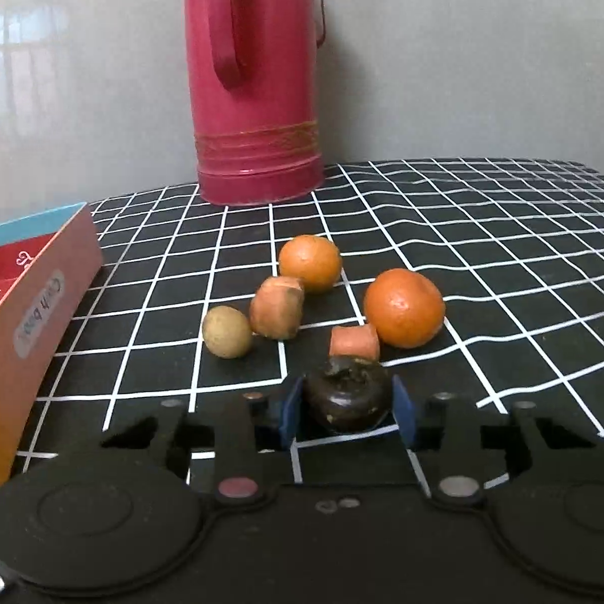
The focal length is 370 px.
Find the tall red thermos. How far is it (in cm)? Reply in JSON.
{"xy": [253, 76], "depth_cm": 30.5}
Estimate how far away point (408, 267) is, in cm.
26.3
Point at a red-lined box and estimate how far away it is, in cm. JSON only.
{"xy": [32, 302], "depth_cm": 16.2}
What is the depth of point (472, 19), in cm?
43.6
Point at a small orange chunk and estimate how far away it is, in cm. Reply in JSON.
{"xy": [353, 341], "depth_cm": 16.6}
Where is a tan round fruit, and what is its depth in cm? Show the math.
Location: (227, 330)
Edges: (227, 306), (227, 359)
Apparent size = 359 − 306 = 53 px
Physical size ≈ 2.7 cm
Distance = focal length × physical size ÷ apparent size = 370 × 2.7 ÷ 53 = 18.8 cm
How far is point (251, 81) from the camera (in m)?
0.307
